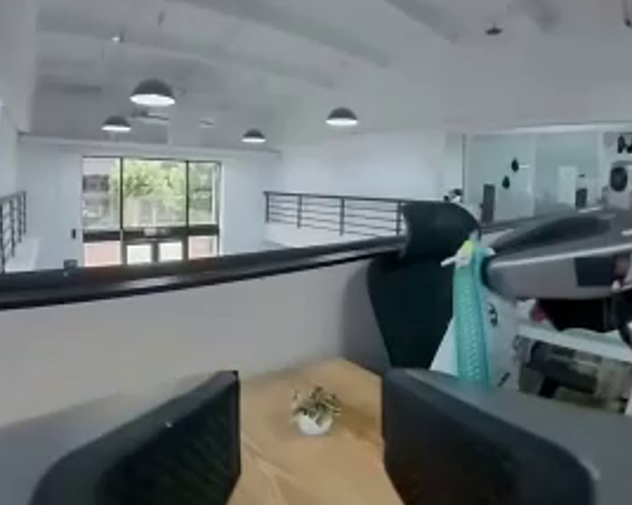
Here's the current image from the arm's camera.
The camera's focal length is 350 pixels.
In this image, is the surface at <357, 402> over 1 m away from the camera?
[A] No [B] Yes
A

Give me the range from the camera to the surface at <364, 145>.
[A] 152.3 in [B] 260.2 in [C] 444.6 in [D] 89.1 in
B

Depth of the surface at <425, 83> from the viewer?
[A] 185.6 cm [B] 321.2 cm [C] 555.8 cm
C

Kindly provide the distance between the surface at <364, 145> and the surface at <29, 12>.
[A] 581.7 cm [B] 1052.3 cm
A

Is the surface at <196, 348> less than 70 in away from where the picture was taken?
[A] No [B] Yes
B

